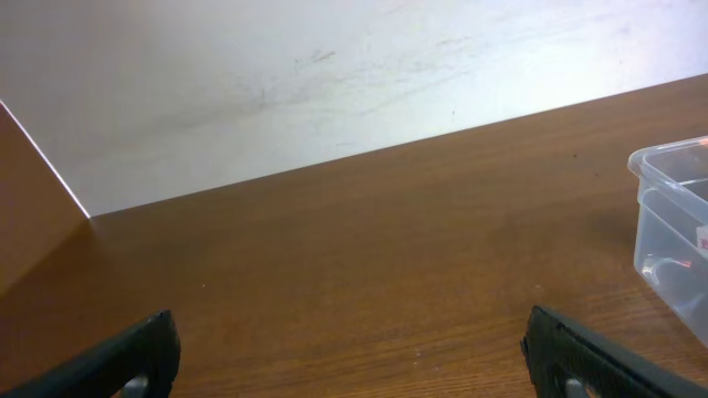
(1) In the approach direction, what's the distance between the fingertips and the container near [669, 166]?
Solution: The container is 170 mm ahead.
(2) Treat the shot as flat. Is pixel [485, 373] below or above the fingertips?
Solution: Pixel [485, 373] appears below the fingertips in the shot.
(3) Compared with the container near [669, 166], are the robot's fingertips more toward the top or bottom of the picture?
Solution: The robot's fingertips are closer to the bottom edge than the container near [669, 166].
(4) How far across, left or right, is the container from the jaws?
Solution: Probably 227 mm to the right.
